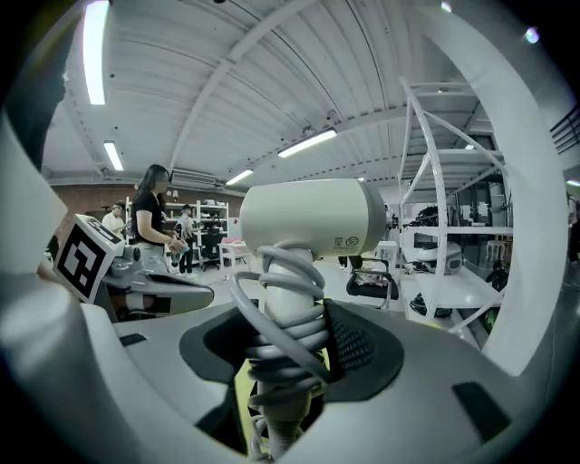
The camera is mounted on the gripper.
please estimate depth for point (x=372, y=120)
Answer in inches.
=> approximately 64.2 in
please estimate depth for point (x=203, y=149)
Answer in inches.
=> approximately 97.5 in
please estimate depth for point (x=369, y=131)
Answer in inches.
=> approximately 84.9 in
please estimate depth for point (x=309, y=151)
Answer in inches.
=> approximately 120.8 in
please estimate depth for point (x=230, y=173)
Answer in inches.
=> approximately 153.9 in
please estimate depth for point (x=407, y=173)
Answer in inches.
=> approximately 63.3 in
